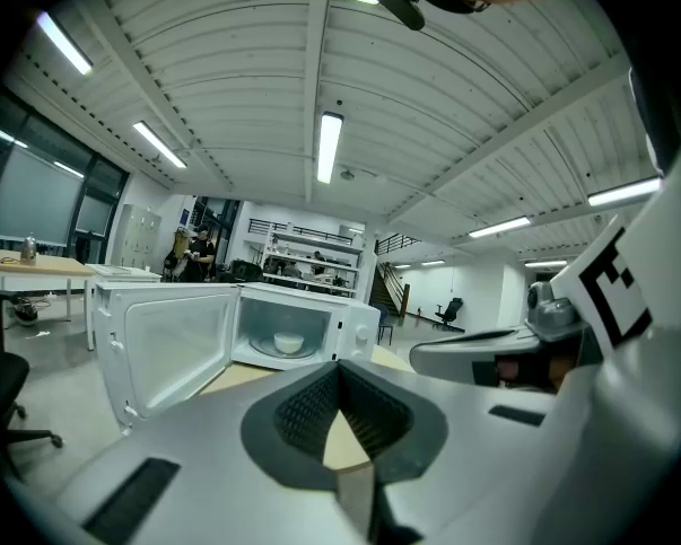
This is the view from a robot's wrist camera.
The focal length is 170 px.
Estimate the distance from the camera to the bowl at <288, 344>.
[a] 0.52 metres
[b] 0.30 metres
[a]
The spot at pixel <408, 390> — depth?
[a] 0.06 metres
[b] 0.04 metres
[a]
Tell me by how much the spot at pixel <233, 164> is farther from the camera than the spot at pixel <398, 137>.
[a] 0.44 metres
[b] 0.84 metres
[b]
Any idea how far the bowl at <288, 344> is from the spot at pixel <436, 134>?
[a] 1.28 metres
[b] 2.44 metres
[b]
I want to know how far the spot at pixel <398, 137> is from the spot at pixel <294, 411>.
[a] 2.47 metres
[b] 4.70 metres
[a]
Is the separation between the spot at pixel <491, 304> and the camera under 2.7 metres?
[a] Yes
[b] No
[b]
